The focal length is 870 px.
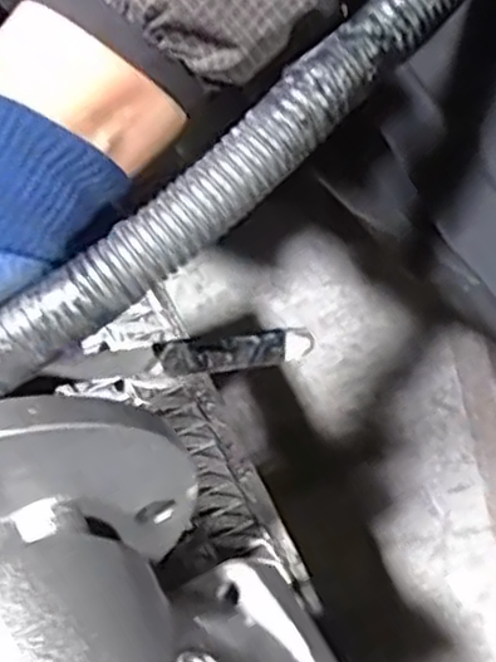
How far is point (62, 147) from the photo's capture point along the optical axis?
0.860 ft

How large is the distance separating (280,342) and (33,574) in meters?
0.131

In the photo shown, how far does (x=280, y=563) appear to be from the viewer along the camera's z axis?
44.4 cm

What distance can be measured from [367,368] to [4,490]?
1.497 feet

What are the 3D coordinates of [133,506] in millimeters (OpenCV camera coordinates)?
(-44, 69, 333)

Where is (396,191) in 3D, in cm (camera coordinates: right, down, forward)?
(6.4, -5.9, 37.5)

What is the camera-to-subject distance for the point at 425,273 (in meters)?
0.396

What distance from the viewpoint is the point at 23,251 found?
0.263 metres

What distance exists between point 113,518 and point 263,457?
34.7cm

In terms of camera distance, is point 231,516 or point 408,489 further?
point 408,489

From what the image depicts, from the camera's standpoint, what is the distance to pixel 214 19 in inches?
10.20

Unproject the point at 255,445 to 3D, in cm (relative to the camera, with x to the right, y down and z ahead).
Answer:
(0.6, 9.1, 67.3)

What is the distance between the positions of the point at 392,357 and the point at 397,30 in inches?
17.93

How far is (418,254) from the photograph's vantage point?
0.389 meters

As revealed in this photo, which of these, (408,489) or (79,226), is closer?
(79,226)

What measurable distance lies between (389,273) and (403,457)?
0.156m

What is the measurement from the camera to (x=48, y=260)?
26.9cm

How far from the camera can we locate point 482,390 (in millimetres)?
655

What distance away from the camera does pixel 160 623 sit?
0.927 feet

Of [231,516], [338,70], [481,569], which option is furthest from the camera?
[481,569]

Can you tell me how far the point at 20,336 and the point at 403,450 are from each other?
0.468 m

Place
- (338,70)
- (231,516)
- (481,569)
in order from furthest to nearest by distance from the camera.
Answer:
(481,569)
(231,516)
(338,70)
